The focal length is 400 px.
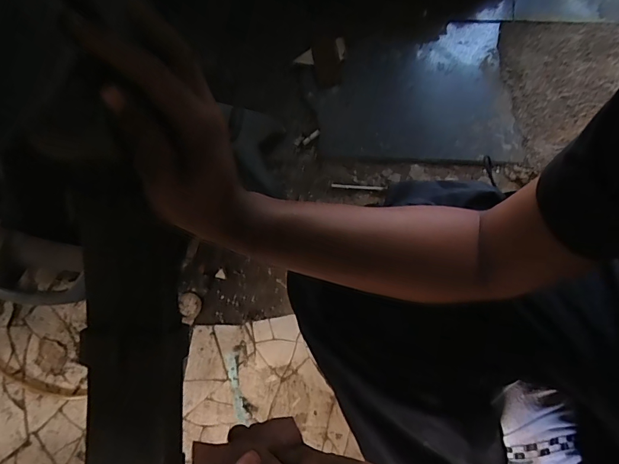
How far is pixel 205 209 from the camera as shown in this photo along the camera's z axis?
297mm

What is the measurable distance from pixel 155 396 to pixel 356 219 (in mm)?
215

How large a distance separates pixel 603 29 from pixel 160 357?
2.659ft

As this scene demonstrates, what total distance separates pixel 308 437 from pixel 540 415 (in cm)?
29.3

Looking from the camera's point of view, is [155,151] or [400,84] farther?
[400,84]

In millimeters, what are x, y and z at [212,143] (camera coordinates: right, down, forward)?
(-66, -61, 280)

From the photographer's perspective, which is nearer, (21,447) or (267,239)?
(267,239)

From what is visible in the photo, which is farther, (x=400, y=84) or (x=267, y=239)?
(x=400, y=84)

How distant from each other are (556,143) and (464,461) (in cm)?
49.4

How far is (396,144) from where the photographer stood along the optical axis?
2.145 ft

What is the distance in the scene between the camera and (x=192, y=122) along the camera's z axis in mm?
272

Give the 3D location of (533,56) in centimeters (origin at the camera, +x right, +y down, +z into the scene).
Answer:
(38.2, -29.9, 64.1)

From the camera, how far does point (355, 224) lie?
1.155 ft

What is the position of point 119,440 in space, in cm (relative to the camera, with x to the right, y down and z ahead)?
(-14.4, 16.0, 32.3)

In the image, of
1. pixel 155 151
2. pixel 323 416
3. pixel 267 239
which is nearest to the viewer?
pixel 155 151

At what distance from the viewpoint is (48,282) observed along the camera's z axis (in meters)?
0.65

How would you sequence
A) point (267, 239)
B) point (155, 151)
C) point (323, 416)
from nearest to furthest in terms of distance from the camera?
point (155, 151), point (267, 239), point (323, 416)

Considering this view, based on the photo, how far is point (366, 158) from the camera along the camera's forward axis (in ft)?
2.16

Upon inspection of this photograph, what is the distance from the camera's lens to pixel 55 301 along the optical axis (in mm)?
602

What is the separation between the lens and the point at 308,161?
26.48 inches

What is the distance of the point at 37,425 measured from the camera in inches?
22.87

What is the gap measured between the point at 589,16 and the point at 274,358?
30.32 inches

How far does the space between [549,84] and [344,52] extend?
1.159 feet
